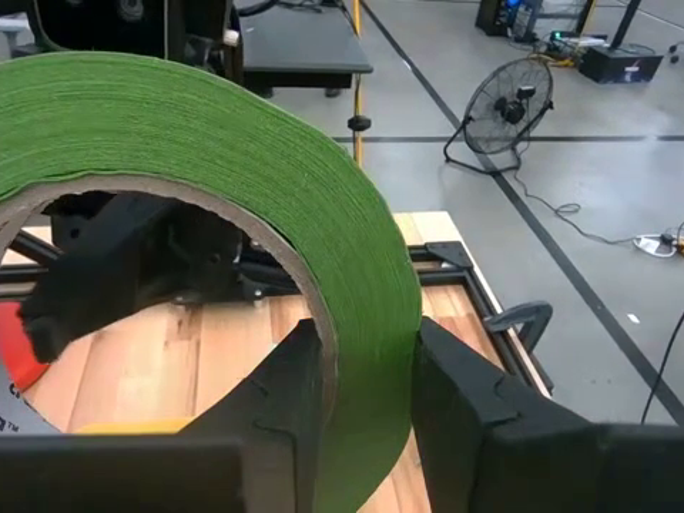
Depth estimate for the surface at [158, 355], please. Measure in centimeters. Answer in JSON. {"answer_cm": 56.9}
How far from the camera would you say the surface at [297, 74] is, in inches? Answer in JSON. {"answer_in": 39.2}
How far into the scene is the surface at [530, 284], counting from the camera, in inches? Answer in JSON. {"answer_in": 80.0}
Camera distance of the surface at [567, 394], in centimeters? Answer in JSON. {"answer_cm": 161.1}
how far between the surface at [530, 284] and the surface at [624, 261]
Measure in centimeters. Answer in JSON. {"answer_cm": 53.9}
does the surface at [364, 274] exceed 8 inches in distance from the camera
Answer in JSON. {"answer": false}
